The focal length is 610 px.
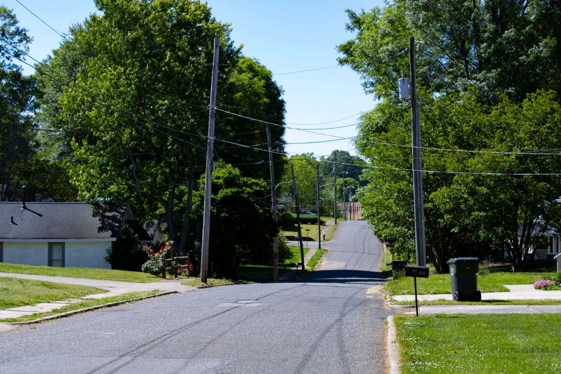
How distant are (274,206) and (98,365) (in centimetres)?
3268

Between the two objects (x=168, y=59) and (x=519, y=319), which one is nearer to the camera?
(x=519, y=319)

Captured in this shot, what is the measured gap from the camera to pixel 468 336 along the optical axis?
11.2 meters

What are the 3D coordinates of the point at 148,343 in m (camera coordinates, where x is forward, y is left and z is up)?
(11.01, 2.38, -2.81)

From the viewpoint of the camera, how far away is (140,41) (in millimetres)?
37897

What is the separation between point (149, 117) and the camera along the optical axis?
36.7m

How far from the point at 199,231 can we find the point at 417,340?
97.1 feet

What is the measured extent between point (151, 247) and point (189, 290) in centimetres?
1257

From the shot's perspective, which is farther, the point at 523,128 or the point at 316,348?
the point at 523,128

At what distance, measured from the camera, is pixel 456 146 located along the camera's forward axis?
34.3 metres

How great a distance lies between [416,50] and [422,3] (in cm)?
306

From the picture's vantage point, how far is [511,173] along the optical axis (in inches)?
1191

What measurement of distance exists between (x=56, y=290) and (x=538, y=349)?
49.0ft

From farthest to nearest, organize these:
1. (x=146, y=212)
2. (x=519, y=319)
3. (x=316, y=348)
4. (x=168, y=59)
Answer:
(x=146, y=212), (x=168, y=59), (x=519, y=319), (x=316, y=348)

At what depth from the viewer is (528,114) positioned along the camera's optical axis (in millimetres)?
31652

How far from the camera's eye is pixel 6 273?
970 inches

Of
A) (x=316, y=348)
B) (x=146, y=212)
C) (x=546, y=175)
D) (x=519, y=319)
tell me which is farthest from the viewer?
(x=146, y=212)

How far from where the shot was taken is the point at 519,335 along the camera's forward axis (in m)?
11.2

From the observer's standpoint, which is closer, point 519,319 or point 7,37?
point 519,319

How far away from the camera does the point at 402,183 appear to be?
108 ft

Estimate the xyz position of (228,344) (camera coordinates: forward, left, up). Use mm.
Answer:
(10960, 926, -2823)

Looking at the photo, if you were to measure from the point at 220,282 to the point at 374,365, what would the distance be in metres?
21.3

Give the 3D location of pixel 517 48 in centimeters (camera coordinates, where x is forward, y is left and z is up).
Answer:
(3797, -1463, 855)
